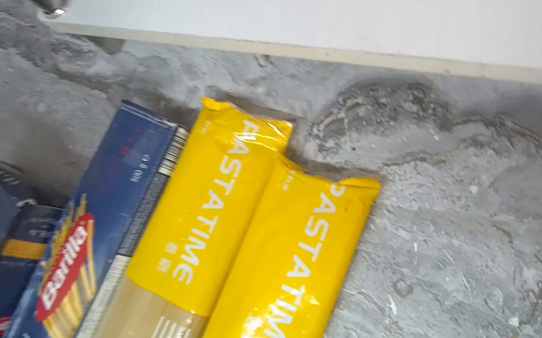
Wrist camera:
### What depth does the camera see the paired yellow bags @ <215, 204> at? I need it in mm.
295 millimetres

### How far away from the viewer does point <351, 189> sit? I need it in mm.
252 millimetres

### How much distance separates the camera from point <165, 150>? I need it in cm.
32.1 centimetres

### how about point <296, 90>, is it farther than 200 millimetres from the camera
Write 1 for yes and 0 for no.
1

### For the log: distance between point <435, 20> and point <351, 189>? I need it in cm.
12.2 centimetres

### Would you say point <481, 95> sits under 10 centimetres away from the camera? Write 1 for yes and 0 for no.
0

